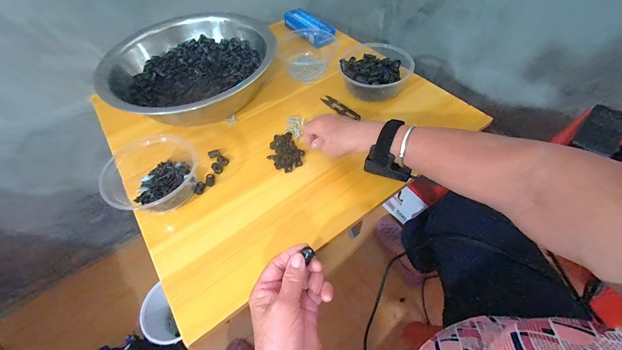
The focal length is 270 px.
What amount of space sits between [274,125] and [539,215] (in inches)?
15.88

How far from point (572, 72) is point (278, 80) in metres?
0.661

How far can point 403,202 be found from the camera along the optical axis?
0.849m

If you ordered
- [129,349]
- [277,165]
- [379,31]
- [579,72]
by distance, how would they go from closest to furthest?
[277,165], [579,72], [129,349], [379,31]

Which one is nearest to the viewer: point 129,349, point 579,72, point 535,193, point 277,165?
point 535,193

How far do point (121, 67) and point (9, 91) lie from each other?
0.195m

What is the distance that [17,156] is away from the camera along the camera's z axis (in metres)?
0.584

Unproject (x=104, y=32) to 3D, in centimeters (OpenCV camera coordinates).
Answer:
(-40.4, -27.9, 52.9)

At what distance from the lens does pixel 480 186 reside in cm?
29.9

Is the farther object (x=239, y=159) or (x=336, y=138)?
(x=239, y=159)

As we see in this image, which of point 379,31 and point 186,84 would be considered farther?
point 379,31

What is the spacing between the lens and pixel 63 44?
498 mm

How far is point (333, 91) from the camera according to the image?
54.3 cm

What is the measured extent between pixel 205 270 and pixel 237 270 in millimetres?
42

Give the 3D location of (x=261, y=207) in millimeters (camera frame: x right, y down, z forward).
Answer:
(-75, 49, 411)

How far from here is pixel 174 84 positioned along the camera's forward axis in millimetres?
565

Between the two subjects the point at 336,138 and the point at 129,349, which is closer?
the point at 336,138

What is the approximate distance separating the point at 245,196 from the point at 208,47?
1.338 ft

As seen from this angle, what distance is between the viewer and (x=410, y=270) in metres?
0.815

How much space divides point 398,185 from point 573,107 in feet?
2.113

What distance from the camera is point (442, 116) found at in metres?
0.560

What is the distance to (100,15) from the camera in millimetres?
516

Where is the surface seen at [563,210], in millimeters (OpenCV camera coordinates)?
(224, 31, 240)
